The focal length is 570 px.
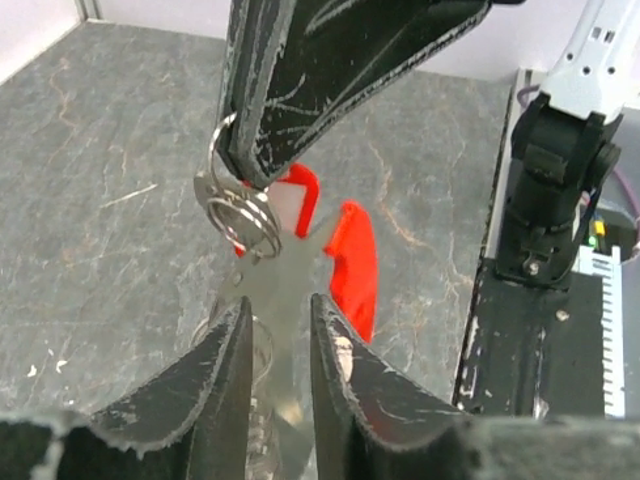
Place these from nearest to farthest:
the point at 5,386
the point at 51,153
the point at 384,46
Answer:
1. the point at 384,46
2. the point at 5,386
3. the point at 51,153

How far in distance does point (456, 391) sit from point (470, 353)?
0.039 meters

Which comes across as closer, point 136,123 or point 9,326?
point 9,326

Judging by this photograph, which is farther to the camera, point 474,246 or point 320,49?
point 474,246

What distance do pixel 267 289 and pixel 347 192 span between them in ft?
1.619

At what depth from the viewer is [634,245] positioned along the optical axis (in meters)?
0.591

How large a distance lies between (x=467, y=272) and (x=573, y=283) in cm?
9.9

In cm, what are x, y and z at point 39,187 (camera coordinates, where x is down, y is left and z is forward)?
(-6.2, 33.0, 64.5)

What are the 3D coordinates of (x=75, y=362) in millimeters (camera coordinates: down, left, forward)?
(109, 217, 488)

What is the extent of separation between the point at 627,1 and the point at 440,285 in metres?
0.279

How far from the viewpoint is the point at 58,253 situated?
1.886 ft

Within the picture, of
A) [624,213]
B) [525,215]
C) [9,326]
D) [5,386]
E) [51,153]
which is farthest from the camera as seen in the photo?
[51,153]

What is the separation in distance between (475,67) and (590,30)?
389mm

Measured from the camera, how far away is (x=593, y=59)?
46.2 cm

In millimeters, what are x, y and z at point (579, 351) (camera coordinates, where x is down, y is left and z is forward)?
(97, -225, 506)

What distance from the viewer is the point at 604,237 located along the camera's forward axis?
0.602 metres

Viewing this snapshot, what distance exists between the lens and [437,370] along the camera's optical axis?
492 mm

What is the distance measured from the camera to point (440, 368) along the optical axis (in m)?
0.493

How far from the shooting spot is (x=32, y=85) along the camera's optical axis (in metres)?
0.794

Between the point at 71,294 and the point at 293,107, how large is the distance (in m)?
0.478

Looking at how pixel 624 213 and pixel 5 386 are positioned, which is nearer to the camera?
pixel 5 386

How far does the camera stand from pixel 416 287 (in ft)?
1.820

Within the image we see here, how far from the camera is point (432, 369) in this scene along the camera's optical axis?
1.618 feet
